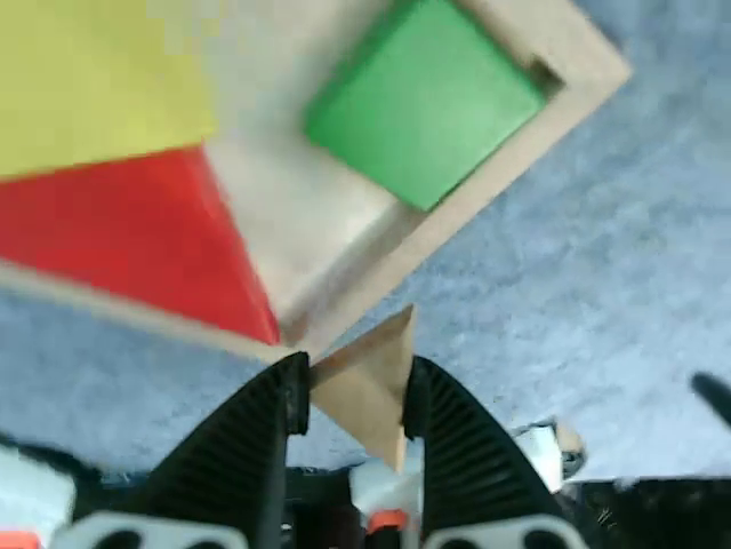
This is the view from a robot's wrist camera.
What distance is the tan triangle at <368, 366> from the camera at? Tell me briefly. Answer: I'd say 11.4 centimeters.
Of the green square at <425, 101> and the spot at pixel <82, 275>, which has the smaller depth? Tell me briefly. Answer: The green square at <425, 101>.
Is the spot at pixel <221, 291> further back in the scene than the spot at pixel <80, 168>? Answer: yes
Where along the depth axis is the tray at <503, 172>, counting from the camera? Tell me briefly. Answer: About 11.6 centimeters.
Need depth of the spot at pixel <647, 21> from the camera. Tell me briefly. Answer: Estimated at 10.3 centimeters.
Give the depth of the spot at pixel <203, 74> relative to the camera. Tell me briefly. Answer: It's roughly 9.7 centimeters from the lens.
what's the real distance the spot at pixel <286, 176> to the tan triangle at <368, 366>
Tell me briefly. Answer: I get 4.7 centimeters.
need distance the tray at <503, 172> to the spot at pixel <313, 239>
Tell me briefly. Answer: About 5.0 centimeters, straight-line.
